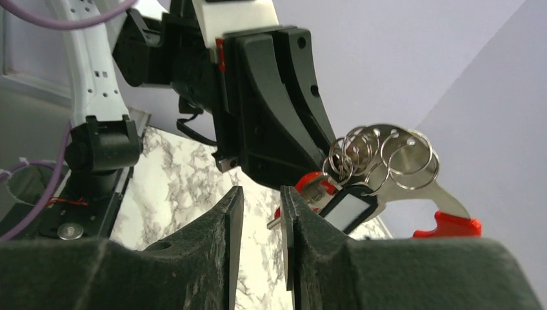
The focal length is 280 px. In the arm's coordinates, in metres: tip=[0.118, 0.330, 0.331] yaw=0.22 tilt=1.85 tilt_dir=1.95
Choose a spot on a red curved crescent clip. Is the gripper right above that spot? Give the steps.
Red curved crescent clip: at (455, 226)
Where the gripper would land: below the image
Offset right in the image ≈ 0.086 m
Offset up in the image ≈ -0.020 m, after correcting for the viewing angle (in raw pixels, the point is above the landing spot)
Image right, in the arm's axes = (cos(yaw), sin(yaw)) = (cos(0.22), sin(0.22)) = (0.976, 0.218)
Image up, in the arm's axes = (-sin(yaw), cos(yaw)) = (-0.218, 0.976)
Move = offset right × image right + offset up × image up = 0.086 × (0.976, 0.218) + (-0.020) × (-0.218, 0.976) = (0.088, -0.001) m
Target = tip + move = (0.118, 0.330) + (0.088, -0.001) = (0.206, 0.329) m
Length of the move = √(0.088² + (-0.001)²) = 0.088 m
Lined up (within 0.02 m)? 0.088 ≥ 0.02, so no
